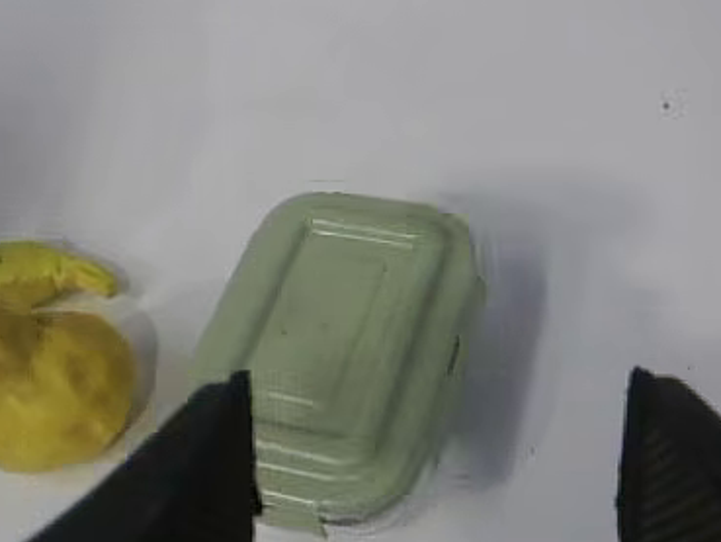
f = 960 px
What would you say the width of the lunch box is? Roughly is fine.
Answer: Approximately 4 inches.
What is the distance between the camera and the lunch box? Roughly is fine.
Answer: Around 15 inches.
